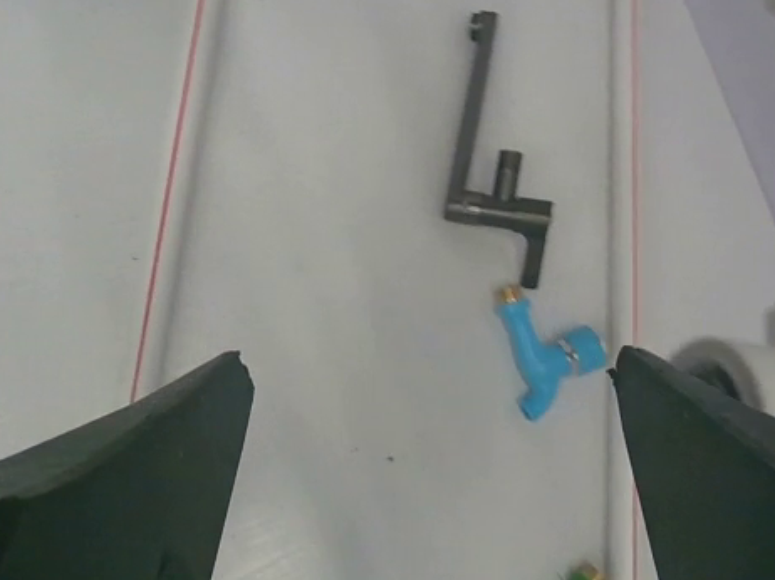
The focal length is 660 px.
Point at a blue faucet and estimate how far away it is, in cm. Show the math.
Location: (577, 352)
Endpoints: (513, 355), (598, 336)
Apparent size = sqrt((598 - 513)^2 + (355 - 336)^2) = 87 px
Real size ≈ 7.3 cm
Distance from the camera = focal length * real size / apparent size = 660 * 7.3 / 87 = 55.4 cm
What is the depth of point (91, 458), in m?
0.084
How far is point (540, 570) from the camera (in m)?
0.518
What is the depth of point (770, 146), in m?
0.649
